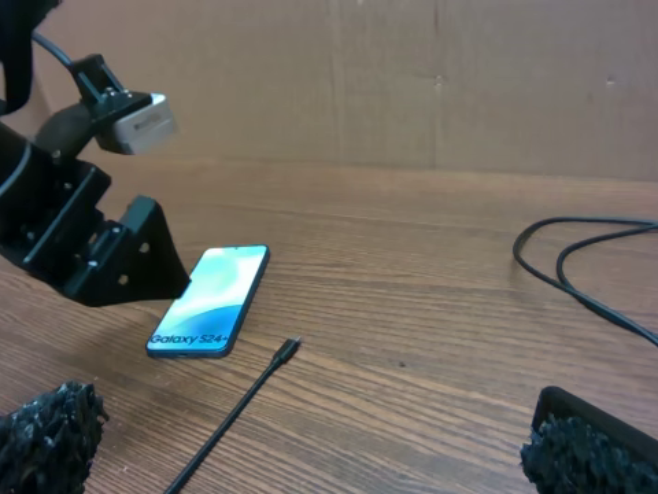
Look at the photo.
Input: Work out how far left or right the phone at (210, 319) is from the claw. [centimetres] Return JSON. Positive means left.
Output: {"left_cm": 9.7}
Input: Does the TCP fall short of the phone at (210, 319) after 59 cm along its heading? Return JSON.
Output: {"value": false}
